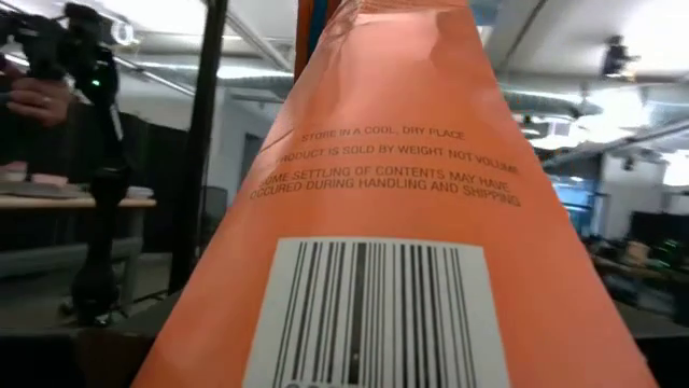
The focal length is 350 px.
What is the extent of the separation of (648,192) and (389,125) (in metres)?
5.951

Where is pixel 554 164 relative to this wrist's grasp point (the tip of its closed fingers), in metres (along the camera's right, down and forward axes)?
(2.927, -0.454, 4.659)

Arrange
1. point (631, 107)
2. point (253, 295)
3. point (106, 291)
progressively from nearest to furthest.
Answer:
point (253, 295), point (106, 291), point (631, 107)

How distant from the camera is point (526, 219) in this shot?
65 mm

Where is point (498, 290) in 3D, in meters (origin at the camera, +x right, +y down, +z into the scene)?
(0.024, 0.014, 0.053)

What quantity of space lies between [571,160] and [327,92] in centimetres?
562.5

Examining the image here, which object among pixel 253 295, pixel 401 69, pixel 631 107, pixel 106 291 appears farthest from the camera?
pixel 631 107

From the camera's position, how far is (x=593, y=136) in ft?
14.646

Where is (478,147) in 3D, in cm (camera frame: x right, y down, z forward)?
(2.9, -1.0, 7.3)

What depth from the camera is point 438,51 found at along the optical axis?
9.4 centimetres

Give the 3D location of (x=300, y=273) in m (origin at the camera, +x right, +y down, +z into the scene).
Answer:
(-0.007, 0.013, 0.057)

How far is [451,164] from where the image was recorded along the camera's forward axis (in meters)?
0.069

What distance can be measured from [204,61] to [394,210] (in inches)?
30.64

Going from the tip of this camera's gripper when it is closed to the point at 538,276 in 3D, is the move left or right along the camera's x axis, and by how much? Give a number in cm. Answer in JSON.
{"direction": "right", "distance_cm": 2.2}

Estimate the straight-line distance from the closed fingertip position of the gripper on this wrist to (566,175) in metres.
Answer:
5.605

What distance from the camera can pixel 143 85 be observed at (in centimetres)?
451.2

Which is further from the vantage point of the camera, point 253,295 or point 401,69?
point 401,69

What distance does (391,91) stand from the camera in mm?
82

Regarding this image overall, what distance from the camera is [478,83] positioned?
9.0 cm

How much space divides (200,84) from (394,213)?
0.781 metres

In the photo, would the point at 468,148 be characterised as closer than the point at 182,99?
Yes

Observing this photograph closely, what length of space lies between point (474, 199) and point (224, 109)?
515.1 cm

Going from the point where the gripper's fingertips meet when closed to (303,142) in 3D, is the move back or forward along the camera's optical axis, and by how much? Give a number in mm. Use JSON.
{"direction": "back", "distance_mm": 33}

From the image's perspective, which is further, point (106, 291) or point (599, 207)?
point (599, 207)

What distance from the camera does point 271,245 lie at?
0.061 metres

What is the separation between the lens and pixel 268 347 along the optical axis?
5.0 centimetres

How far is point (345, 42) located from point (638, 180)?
5894 mm
